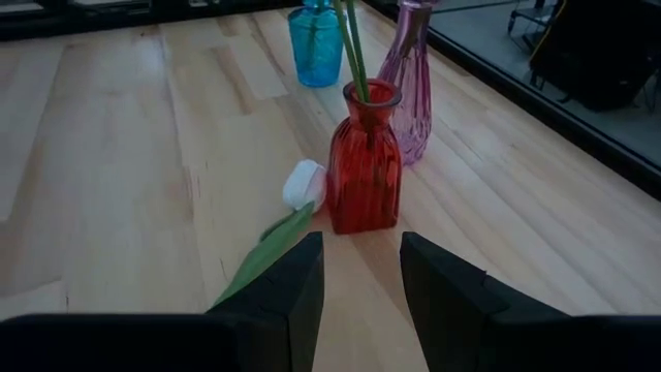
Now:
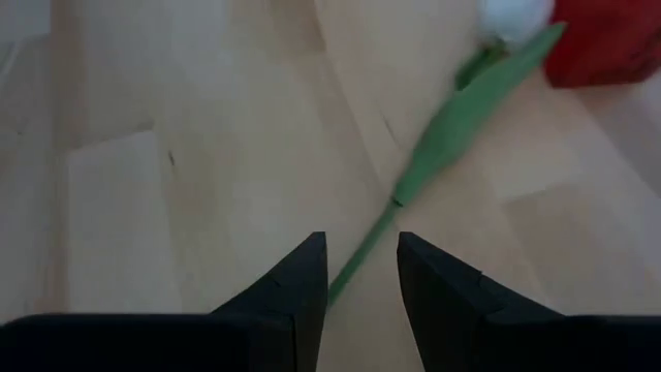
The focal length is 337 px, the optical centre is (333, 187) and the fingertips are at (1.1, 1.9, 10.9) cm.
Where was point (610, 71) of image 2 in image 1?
[364, 223]
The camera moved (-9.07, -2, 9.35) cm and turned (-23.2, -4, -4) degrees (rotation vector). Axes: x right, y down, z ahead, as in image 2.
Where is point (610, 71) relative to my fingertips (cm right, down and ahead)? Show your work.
Match in image 1: (364, 223)
Lens distortion: small
With the camera's turn undone = (364, 223) rotated by (23.2, 4, 4) degrees = (392, 86)
Disparity in x = 392 - 610 = -218 px
Pixels from centre = 392 - 333 = 59 px
Depth = (focal length * move right - pixels from centre * move ahead) / disparity = (337 * (-9.07) - 59 * 9.35) / (-218) = (-3056.59 - 551.65) / (-218) = -3608.24 / (-218) = 16.6 cm
Right of the camera ~ 13.9 cm
Down from the camera ~ -5.8 cm
From the fingertips = (right, down, depth) - fingertips = (13.9, -5.8, 16.6) - (1.1, 1.9, 10.9) = (12.8, -7.7, 5.7) cm
Between the fingers? no
